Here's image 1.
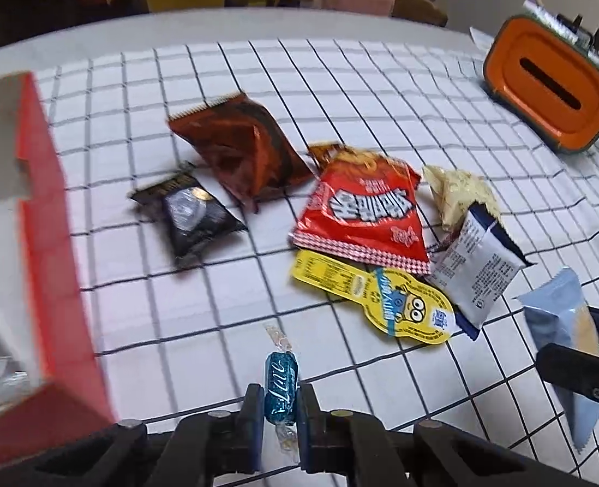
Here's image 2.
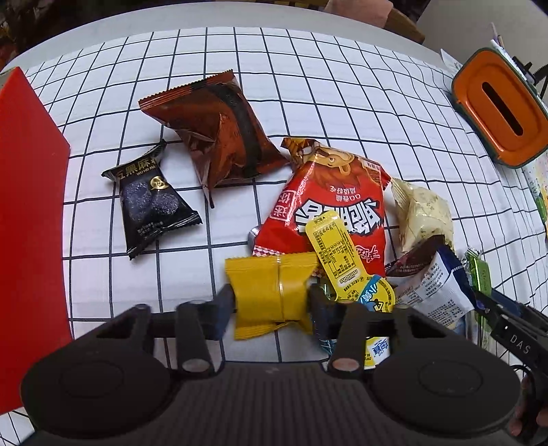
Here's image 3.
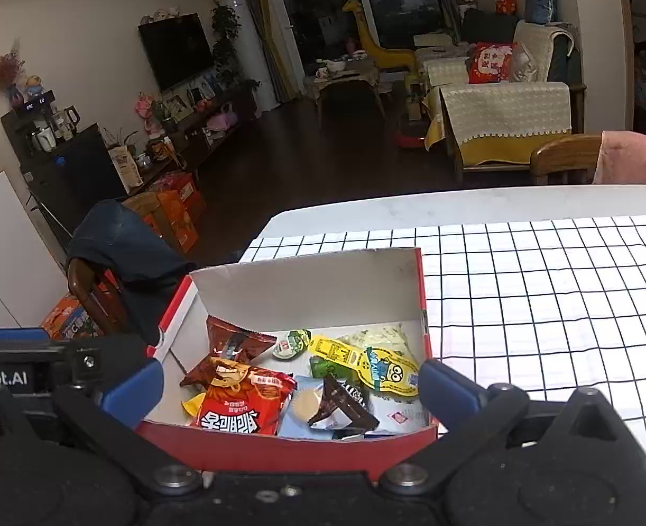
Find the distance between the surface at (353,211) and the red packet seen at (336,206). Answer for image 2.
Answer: 1.3 cm
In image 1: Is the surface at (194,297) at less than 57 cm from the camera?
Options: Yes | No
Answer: Yes
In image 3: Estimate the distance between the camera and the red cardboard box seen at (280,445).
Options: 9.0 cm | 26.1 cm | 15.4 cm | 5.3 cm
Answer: 26.1 cm
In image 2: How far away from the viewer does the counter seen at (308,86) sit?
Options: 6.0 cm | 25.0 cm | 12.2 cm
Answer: 25.0 cm
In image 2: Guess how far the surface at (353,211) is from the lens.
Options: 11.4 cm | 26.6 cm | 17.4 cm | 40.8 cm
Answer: 17.4 cm
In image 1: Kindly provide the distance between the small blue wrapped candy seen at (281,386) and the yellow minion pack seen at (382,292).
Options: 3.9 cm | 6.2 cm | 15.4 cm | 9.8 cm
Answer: 15.4 cm
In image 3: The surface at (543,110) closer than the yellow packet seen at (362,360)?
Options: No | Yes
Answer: No
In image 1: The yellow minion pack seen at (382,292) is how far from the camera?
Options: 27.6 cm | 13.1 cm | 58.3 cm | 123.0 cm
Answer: 27.6 cm
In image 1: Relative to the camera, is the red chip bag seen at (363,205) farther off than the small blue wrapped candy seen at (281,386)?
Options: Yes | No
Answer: Yes
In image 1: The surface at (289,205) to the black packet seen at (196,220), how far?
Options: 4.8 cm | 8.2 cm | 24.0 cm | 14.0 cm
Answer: 8.2 cm
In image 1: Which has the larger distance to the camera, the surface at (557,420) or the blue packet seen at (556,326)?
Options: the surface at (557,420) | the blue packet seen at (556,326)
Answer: the surface at (557,420)
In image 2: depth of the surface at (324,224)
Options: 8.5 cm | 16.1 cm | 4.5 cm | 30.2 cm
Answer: 16.1 cm
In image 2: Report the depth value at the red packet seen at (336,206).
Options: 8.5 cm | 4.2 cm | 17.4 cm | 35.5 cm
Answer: 17.4 cm
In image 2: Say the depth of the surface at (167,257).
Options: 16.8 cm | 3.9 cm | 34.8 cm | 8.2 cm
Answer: 16.8 cm
